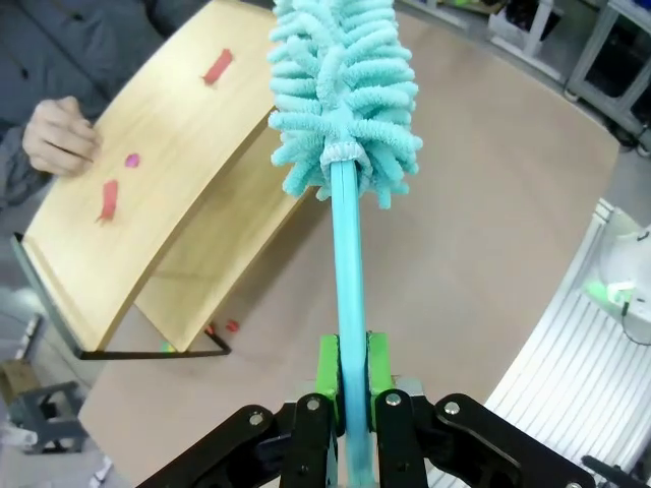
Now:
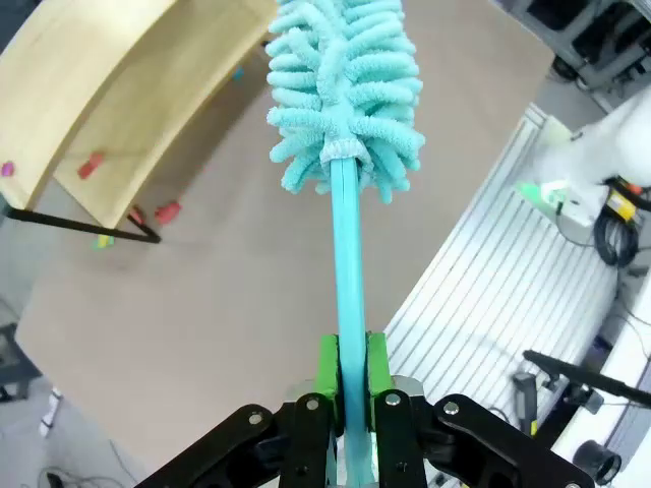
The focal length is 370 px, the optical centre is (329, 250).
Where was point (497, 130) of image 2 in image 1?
[566, 239]
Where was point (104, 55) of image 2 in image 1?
[171, 206]
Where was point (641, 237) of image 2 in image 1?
out of view
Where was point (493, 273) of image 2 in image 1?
[558, 379]
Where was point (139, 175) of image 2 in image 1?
[211, 302]
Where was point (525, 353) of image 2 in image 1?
[583, 458]
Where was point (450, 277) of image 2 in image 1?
[515, 385]
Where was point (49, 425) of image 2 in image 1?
[101, 480]
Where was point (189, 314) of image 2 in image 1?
hidden
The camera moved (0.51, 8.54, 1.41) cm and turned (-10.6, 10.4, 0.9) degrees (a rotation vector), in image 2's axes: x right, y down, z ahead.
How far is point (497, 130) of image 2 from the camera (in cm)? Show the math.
In image 1: (566, 239)
Lens distortion: too large to triangulate
Depth: about 61.3 cm
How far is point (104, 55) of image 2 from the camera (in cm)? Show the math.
In image 1: (171, 206)
Lens distortion: too large to triangulate
Depth: about 25.9 cm
